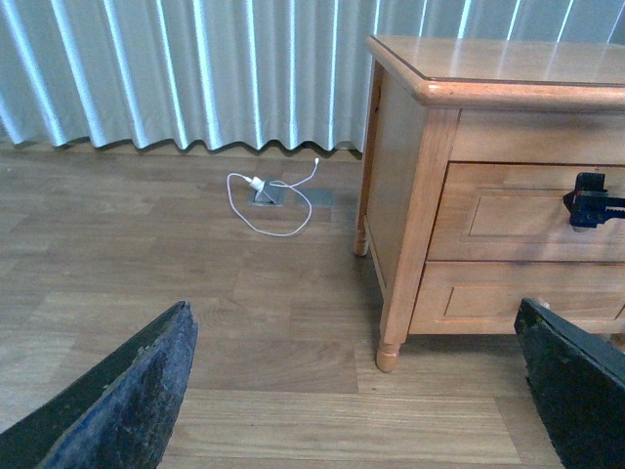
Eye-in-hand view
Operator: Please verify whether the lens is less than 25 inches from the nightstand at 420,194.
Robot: Yep
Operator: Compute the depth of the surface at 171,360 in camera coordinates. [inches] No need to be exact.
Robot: 3 inches
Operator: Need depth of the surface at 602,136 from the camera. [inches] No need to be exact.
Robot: 17 inches
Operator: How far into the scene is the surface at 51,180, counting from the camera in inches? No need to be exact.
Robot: 51 inches
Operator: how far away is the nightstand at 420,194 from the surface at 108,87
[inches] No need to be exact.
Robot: 53 inches
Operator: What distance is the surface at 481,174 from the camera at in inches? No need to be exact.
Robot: 18 inches
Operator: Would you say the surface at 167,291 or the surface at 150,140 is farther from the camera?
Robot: The surface at 150,140
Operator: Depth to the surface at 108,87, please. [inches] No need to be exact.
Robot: 54 inches
